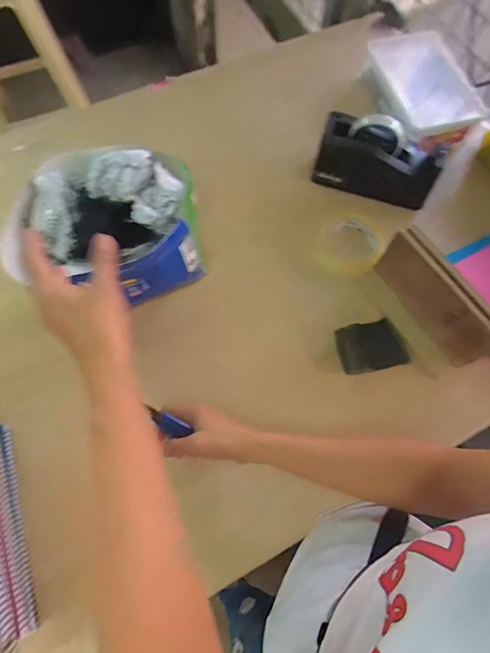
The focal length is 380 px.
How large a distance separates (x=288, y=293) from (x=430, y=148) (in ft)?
1.205

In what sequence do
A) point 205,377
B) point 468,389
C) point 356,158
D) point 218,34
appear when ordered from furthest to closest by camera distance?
point 218,34
point 205,377
point 356,158
point 468,389

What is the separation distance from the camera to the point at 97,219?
0.530 m

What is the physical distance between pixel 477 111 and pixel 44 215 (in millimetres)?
766

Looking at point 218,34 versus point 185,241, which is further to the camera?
point 218,34

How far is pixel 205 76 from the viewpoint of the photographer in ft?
2.408

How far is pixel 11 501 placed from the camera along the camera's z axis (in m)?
0.477

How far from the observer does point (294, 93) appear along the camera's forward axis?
66.6 centimetres

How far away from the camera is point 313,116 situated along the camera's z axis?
25.68 inches

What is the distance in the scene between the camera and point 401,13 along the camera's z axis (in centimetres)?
81.7

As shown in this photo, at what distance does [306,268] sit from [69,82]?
67.67 inches

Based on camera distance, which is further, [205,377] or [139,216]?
[205,377]

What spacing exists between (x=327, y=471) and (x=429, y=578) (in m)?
0.198

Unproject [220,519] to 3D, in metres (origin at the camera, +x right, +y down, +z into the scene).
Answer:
(-0.035, 0.278, 0.542)

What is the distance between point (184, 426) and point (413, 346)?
36.1cm

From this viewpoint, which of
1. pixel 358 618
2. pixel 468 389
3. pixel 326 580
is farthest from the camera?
pixel 468 389

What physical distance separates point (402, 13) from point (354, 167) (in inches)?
18.22

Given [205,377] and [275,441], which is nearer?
[275,441]

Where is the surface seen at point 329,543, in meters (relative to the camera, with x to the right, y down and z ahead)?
(0.094, 0.243, 0.421)

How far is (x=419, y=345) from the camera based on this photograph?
56.3cm

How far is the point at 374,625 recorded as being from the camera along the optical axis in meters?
0.265

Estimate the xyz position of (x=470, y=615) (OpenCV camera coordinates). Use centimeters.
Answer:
(11.4, 14.6, 18.9)

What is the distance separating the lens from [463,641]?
184 mm
